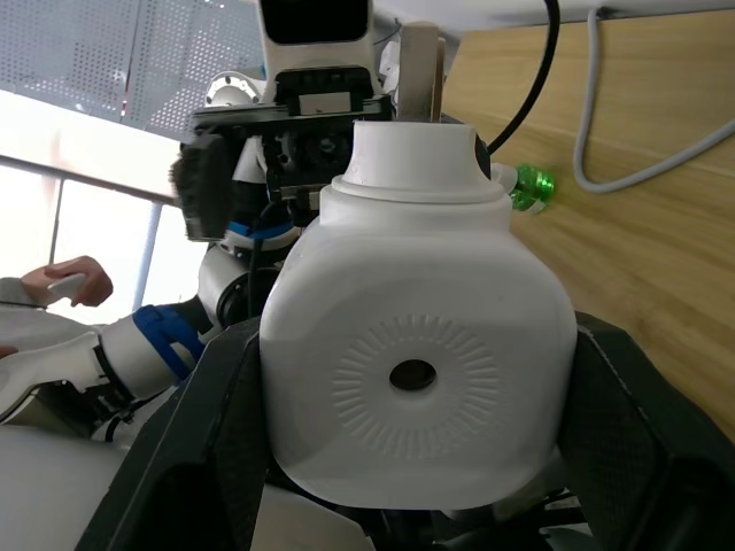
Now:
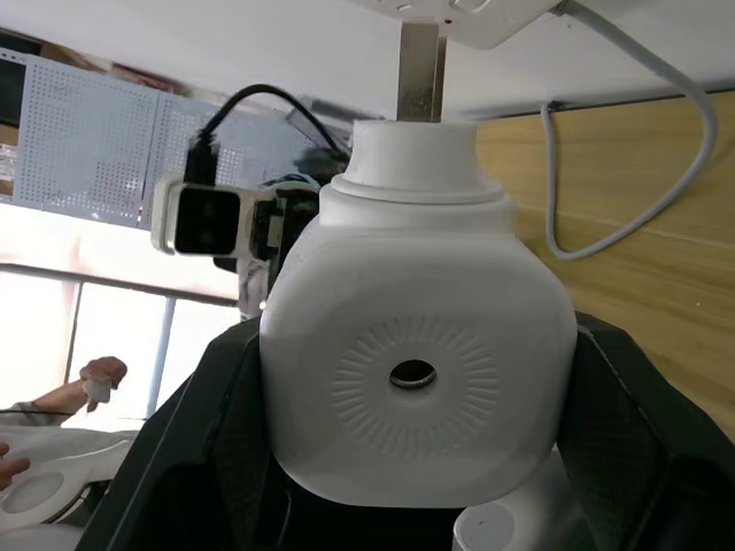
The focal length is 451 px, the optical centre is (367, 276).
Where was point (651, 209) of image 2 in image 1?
[706, 141]
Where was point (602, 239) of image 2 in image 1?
[638, 172]
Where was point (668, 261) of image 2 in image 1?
[714, 201]
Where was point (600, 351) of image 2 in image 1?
on the gripper
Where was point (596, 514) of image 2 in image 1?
on the gripper
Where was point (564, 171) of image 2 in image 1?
[605, 91]
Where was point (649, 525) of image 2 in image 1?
on the gripper
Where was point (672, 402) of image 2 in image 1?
on the gripper
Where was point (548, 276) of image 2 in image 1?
on the gripper
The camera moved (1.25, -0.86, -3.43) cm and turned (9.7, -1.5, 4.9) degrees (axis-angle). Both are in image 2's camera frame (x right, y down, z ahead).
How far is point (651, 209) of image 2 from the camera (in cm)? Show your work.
Match in image 1: (706, 141)
Lens distortion: small
Without the rotation = (706, 141) rotated by (-9.7, 1.5, -4.9) degrees = (701, 191)
Disparity in x = 701 − 651 = 50 px
Pixels from centre = 701 − 367 = 334 px
Depth = (focal length × move right − pixels from centre × move ahead) / disparity = (451 × 1.25 − 334 × (-3.43)) / 50 = (563.75 − (-1145.62)) / 50 = 1709.37 / 50 = 34.2 cm
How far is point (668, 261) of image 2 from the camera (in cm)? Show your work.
Match in image 1: (714, 201)
Lens distortion: small
Without the rotation = (714, 201) rotated by (-9.7, 1.5, -4.9) degrees = (722, 247)
Disparity in x = 722 − 668 = 54 px
Pixels from centre = 722 − 367 = 355 px
Depth = (focal length × move right − pixels from centre × move ahead) / disparity = (451 × 1.25 − 355 × (-3.43)) / 54 = (563.75 − (-1217.65)) / 54 = 1781.4 / 54 = 33.0 cm
